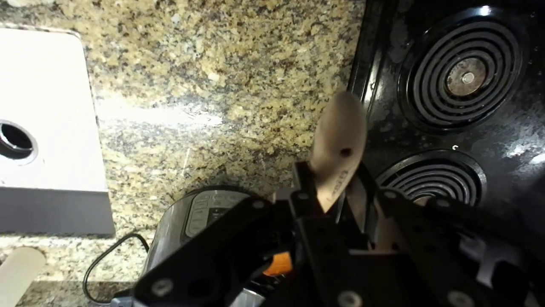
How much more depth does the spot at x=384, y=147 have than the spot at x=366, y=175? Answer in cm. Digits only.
35.0
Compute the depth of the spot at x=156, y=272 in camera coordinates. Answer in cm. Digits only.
8.6
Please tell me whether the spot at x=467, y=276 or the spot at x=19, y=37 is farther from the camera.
spot at x=19, y=37
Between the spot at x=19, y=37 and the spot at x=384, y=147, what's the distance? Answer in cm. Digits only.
55.2
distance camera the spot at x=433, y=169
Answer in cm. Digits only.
52.2
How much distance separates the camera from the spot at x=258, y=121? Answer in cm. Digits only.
52.0
